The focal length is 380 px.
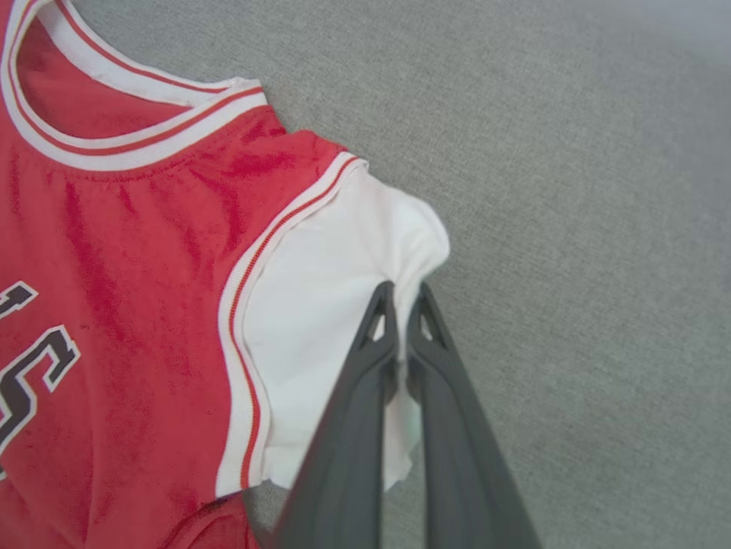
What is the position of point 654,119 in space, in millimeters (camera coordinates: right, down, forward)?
(184, -99, 217)

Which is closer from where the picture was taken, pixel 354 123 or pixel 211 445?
pixel 211 445

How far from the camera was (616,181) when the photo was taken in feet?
0.666

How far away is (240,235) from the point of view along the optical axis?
184mm

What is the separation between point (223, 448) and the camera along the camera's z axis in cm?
16.2

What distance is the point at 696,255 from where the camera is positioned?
19.5 centimetres

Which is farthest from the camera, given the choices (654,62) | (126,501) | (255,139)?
(654,62)

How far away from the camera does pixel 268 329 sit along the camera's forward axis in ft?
0.527

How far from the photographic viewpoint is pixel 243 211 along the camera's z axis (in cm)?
18.8

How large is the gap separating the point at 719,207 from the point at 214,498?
313 millimetres

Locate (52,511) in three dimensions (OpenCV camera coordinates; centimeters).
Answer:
(-13.0, 9.8, 15.7)

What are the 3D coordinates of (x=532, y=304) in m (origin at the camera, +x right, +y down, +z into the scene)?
(0.087, 0.016, 0.187)

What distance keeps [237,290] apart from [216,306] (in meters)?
0.013

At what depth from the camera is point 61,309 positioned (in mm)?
179

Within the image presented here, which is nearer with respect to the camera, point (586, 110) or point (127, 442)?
point (127, 442)

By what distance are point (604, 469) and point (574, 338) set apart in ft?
0.214

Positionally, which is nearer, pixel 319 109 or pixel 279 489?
pixel 279 489

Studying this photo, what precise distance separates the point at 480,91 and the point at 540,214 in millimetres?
83

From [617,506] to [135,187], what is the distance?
0.287 m

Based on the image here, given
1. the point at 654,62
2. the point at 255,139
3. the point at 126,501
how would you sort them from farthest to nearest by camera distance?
the point at 654,62, the point at 255,139, the point at 126,501

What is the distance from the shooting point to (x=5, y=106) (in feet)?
0.663

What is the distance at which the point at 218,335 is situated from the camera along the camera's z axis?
0.567 ft

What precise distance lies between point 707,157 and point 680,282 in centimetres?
9.1
